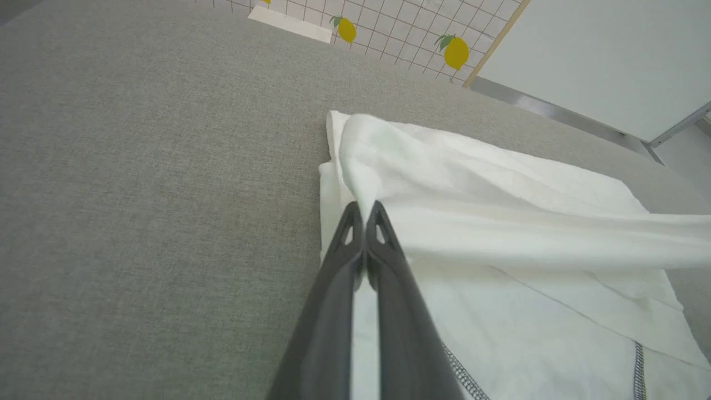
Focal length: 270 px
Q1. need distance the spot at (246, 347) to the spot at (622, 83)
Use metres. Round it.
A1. 1.57 metres.

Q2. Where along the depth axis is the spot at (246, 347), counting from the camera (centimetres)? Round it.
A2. 15 centimetres.

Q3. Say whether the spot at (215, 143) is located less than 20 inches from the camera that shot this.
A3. Yes.

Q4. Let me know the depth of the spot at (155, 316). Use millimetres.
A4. 141 millimetres.

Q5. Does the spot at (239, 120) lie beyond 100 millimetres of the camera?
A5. Yes.

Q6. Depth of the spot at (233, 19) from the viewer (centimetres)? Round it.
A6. 32 centimetres.

